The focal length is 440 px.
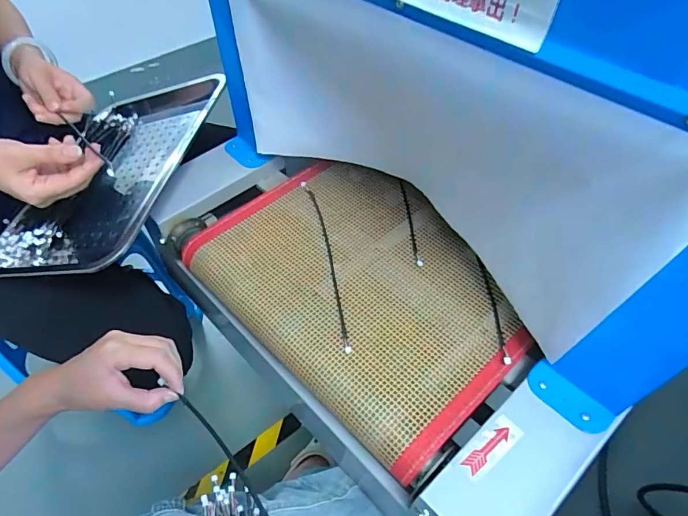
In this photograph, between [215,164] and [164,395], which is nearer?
[164,395]

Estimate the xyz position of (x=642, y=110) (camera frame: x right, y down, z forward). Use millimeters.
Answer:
(171, -83, 270)

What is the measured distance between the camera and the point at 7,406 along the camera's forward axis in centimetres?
33.8

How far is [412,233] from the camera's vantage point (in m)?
0.58

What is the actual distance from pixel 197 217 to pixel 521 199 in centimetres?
41.3

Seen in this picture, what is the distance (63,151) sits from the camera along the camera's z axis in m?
0.48

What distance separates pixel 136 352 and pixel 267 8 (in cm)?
38.9

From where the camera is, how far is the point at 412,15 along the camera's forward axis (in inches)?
13.76

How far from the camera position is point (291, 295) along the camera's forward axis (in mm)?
527

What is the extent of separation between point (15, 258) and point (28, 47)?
0.33 m

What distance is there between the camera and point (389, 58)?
1.361ft

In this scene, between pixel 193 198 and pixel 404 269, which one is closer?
pixel 404 269

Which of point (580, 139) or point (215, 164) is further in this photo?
point (215, 164)

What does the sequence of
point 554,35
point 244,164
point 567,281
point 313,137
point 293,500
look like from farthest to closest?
point 244,164 → point 313,137 → point 293,500 → point 567,281 → point 554,35

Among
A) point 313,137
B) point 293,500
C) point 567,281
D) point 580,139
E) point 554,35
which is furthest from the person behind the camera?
point 313,137

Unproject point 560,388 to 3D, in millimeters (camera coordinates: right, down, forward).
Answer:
(210, 128, 427)

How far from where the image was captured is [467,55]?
341 millimetres

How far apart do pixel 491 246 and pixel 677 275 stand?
0.20 metres

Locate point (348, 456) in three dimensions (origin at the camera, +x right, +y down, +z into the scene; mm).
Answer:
(6, 267, 569)

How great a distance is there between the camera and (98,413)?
971 mm

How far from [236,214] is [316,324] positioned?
0.20 metres

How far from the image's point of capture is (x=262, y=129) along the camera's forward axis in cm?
63.4
